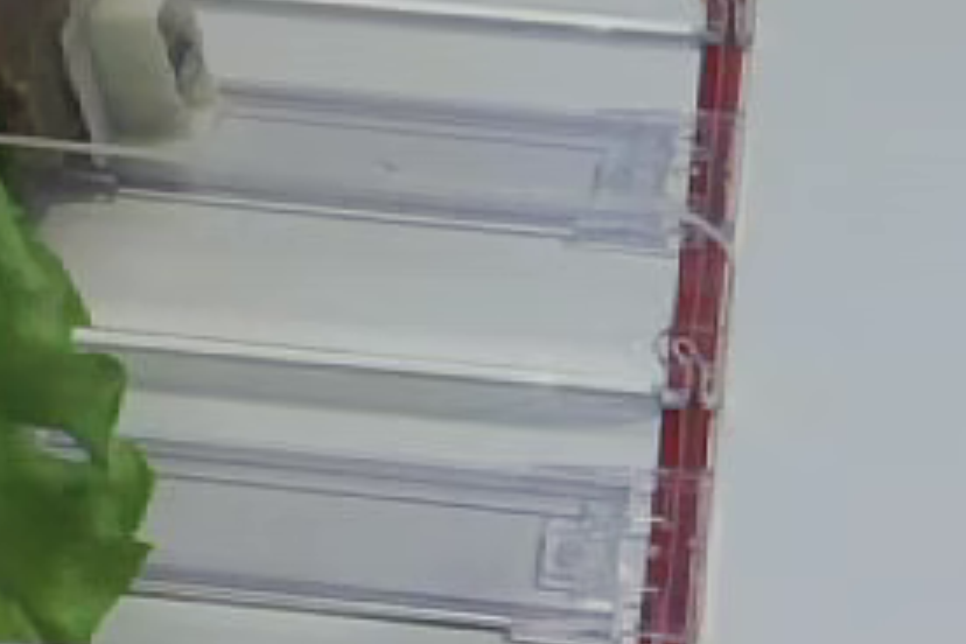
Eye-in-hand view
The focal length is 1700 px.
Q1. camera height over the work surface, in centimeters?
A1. 28.3 cm

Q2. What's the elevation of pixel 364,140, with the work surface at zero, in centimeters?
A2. 0.0 cm

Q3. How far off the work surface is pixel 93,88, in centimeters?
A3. 2.7 cm

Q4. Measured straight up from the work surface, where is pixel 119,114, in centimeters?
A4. 1.7 cm

